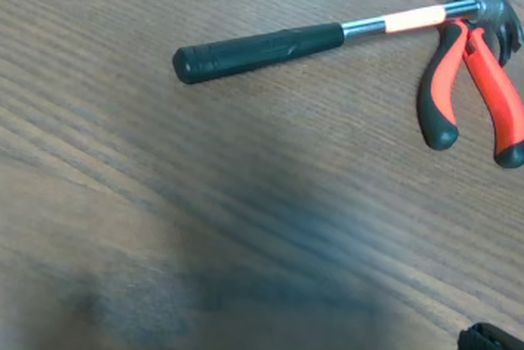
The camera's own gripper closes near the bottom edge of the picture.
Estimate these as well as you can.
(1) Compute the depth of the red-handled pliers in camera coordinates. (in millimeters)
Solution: 244
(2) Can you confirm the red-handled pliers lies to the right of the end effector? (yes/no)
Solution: Yes.
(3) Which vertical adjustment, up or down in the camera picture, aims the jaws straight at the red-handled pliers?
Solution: up
